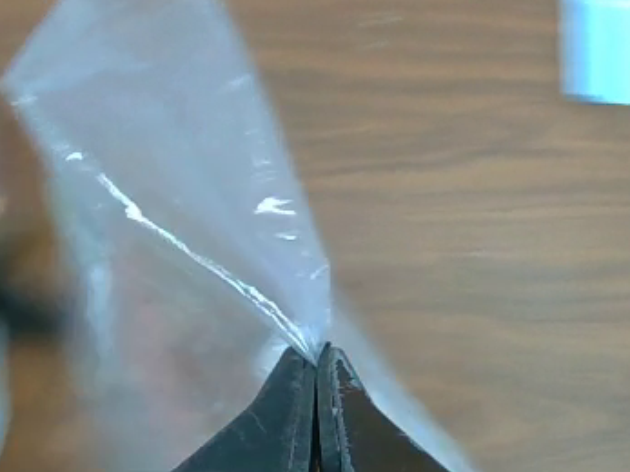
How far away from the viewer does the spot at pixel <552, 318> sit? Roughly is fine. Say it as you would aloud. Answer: Forty-eight centimetres.
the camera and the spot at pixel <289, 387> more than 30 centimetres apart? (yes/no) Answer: No.
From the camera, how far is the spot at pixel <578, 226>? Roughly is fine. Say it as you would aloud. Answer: Forty-eight centimetres.
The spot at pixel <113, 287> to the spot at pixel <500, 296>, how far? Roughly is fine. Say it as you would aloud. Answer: Twenty-eight centimetres.
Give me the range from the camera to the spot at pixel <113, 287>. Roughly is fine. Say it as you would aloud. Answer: Fifty-two centimetres.
